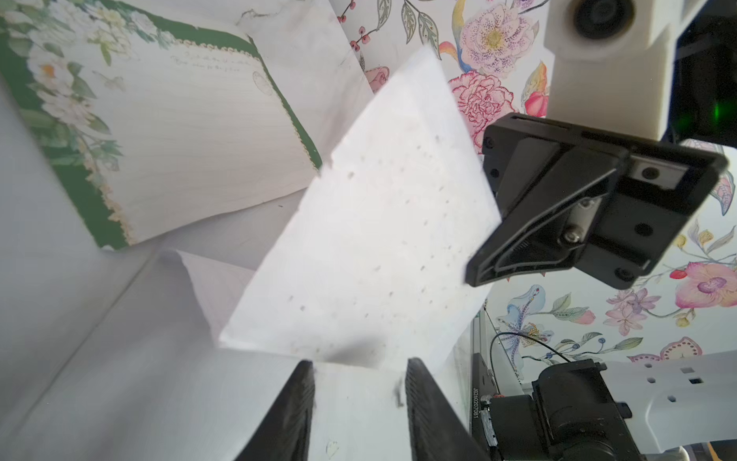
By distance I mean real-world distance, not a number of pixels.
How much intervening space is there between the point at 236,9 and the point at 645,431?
524mm

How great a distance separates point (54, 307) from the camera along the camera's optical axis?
0.09 m

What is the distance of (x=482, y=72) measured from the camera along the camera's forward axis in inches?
20.14

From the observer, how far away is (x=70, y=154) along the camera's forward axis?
4.00 inches

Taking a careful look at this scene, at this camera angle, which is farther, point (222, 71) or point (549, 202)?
point (222, 71)

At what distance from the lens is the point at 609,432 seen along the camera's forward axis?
10.57 inches

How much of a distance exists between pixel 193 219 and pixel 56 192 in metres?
0.05

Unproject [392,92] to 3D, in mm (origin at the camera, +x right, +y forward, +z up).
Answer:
(5, 60, 30)

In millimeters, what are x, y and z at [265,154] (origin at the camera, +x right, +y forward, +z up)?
(-76, 195, 53)

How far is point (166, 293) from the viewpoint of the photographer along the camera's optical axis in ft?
0.37

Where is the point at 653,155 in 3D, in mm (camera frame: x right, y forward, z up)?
(139, 132, 34)

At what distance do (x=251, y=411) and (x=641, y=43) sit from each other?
0.21 metres

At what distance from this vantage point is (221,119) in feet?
0.56

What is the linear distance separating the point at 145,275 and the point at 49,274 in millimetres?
27

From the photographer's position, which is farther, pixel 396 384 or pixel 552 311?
pixel 552 311

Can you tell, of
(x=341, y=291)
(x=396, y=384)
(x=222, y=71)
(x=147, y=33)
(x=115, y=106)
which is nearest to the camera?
(x=341, y=291)

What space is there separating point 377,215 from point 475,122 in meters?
0.55

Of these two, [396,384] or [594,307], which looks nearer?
[396,384]

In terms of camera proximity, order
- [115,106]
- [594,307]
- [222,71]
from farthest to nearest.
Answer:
[594,307], [222,71], [115,106]

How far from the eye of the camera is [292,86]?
0.27m

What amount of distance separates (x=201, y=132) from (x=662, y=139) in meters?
0.26

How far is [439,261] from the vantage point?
107 millimetres

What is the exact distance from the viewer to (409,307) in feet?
0.36
